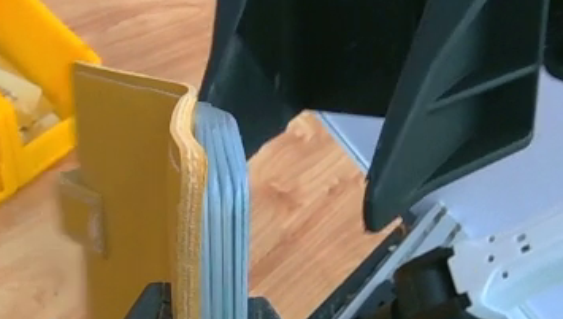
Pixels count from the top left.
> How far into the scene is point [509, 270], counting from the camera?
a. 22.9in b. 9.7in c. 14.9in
a.
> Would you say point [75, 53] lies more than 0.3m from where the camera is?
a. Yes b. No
a.
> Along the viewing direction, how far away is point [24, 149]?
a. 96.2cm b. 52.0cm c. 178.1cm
b.
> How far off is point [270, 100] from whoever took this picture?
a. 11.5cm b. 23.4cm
b.
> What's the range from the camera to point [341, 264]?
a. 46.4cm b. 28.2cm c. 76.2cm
c.
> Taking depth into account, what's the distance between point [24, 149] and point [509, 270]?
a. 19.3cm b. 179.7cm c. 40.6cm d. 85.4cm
c.
